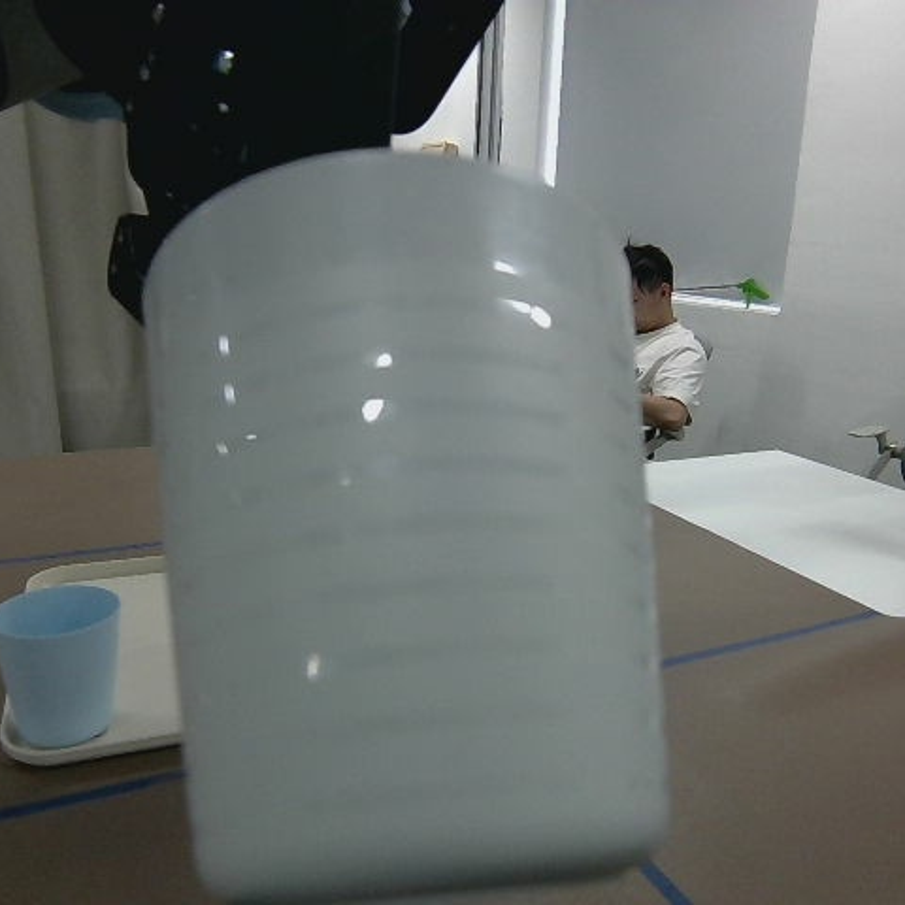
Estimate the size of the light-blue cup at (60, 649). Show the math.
Real size ~ 10.4 cm
Edge pixels: (50, 589), (76, 744)
Apparent size = sqrt((76 - 50)**2 + (744 - 589)**2) = 157 px
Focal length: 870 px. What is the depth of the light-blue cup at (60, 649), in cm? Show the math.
Depth = focal length * real size / apparent size = 870 * 10.4 / 157 = 57.6 cm
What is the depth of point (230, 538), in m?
0.106
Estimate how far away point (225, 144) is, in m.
0.198
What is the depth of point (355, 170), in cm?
11.2
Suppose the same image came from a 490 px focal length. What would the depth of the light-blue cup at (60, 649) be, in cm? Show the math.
Depth = focal length * real size / apparent size = 490 * 10.4 / 157 = 32.5 cm
